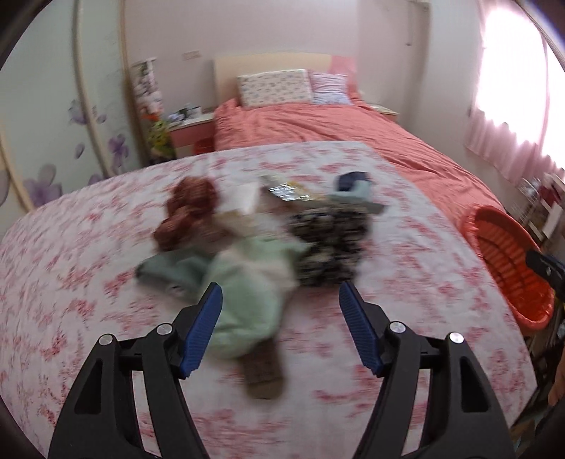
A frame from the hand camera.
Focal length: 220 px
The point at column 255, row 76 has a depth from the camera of 161 cm.
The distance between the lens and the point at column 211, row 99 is 182 cm.
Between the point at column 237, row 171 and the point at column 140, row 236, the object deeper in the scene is the point at column 237, row 171.
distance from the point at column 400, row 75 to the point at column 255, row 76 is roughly 198 cm
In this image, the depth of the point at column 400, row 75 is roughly 202 cm.
